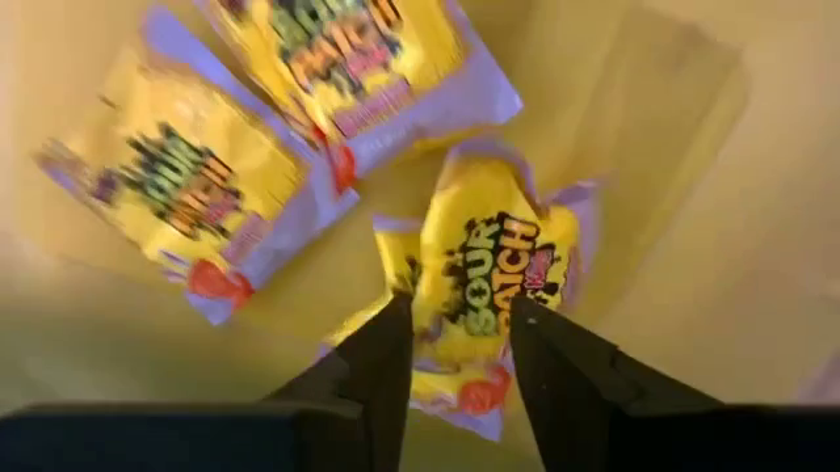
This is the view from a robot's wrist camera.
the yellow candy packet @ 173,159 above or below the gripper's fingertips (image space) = above
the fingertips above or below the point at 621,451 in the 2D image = above
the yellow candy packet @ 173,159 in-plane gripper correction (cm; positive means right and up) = -9.3, 3.3
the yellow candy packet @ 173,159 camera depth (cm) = 14.0
